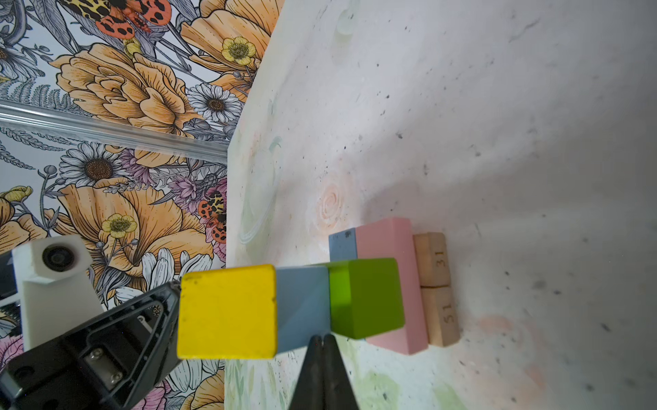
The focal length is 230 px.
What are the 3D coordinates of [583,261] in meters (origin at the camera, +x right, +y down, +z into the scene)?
(0.090, 0.014, 0.079)

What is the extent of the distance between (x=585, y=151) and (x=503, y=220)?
3.3 centimetres

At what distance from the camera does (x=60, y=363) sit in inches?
5.88

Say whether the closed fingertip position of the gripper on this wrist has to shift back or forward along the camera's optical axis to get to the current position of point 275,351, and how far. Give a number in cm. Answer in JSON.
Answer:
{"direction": "back", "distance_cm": 1.9}

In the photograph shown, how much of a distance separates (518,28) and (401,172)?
76 mm

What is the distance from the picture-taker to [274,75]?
0.37 meters

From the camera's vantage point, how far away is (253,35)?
0.41 metres

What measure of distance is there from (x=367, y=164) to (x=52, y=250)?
0.25 metres

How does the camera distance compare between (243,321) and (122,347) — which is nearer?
(243,321)

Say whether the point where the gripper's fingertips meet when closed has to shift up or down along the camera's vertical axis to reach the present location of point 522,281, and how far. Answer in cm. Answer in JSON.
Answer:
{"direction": "up", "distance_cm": 2.6}

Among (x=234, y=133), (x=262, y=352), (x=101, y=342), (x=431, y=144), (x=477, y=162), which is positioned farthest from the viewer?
(x=234, y=133)

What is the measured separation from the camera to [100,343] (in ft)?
0.52

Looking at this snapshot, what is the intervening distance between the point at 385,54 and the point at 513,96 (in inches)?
3.78

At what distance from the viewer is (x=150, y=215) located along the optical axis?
618 mm

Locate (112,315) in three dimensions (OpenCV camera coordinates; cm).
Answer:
(-14.6, 6.4, 16.0)

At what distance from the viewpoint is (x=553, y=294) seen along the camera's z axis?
0.279 ft

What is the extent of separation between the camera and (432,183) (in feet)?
0.42

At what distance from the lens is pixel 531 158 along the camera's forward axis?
0.09m

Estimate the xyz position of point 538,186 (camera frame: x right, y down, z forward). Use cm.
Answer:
(8.5, -1.2, 9.0)

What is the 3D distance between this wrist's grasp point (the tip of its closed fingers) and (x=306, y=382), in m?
0.03

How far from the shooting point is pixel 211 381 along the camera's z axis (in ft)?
1.99

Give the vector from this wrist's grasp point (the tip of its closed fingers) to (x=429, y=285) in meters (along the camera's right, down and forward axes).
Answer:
(0.053, -0.019, 0.017)

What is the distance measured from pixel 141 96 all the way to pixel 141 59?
110mm

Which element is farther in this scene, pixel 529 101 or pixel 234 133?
pixel 234 133

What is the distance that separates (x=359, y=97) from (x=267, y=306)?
6.59 inches

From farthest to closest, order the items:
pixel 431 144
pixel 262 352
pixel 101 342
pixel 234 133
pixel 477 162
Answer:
1. pixel 234 133
2. pixel 101 342
3. pixel 431 144
4. pixel 477 162
5. pixel 262 352

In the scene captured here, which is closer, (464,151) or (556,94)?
(556,94)
